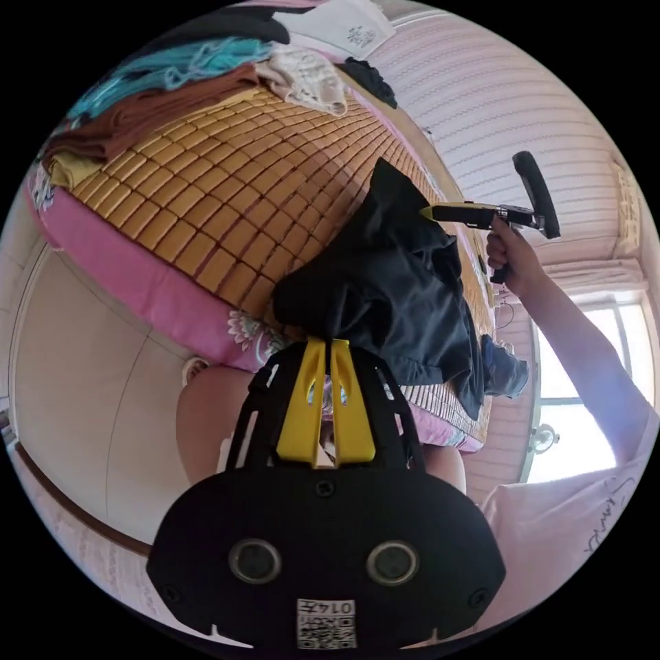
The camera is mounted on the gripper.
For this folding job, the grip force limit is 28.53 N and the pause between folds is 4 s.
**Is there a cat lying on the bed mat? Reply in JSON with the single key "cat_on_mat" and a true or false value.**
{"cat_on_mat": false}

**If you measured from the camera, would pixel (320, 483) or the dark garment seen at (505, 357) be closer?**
pixel (320, 483)

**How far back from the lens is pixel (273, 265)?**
7.4 inches

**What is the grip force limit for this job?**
28.53 N

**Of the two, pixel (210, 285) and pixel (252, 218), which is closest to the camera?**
pixel (210, 285)

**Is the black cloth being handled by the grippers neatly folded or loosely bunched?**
Loosely bunched

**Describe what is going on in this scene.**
A person is using hand-held grippers with yellow jaws to handle a piece of black cloth on a bed. The bed has a brown tiled mat over pink bedding, and more clothes are piled at its far left end. A bright window is on the right.

